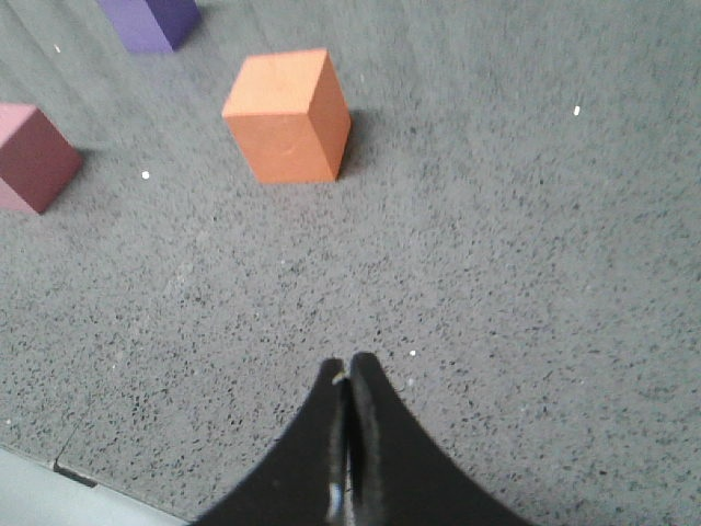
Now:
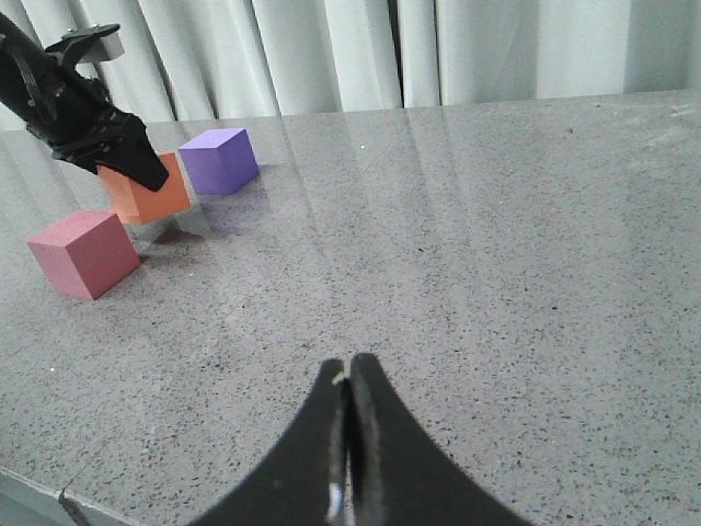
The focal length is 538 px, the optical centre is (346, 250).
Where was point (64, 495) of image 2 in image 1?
[58, 466]
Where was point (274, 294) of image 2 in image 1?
[248, 200]
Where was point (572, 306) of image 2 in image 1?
[596, 203]
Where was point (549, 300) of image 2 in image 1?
[569, 197]
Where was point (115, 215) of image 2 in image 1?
[36, 108]
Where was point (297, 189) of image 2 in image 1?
[253, 43]
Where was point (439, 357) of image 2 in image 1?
[448, 280]
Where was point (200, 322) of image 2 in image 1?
[169, 242]
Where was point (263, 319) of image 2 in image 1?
[240, 235]
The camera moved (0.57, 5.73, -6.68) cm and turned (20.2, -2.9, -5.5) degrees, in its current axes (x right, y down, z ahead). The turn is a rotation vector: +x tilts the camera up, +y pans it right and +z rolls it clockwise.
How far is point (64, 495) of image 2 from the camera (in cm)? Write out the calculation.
Match in image 1: (58, 466)
Lens distortion: small
Without the rotation = (58, 466) rotated by (-20.2, 2.9, 5.5) degrees = (-2, 686)
Disparity in y = 686 - 495 = 191 px
Pixels from centre = 686 - 250 = 436 px
Depth = (focal length · move down - pixels from centre · move ahead) / disparity = (538 · 5.73 - 436 · (-6.68)) / 191 = (3082.74 - (-2912.48)) / 191 = 5995.22 / 191 = 31.4 cm
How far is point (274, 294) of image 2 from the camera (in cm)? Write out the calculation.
Match in image 1: (248, 200)
Lens distortion: small
Without the rotation = (248, 200) rotated by (-20.2, 2.9, 5.5) degrees = (270, 384)
Disparity in y = 384 - 294 = 90 px
Pixels from centre = 384 - 250 = 134 px
Depth = (focal length · move down - pixels from centre · move ahead) / disparity = (538 · 5.73 - 134 · (-6.68)) / 90 = (3082.74 - (-895.12)) / 90 = 3977.86 / 90 = 44.2 cm
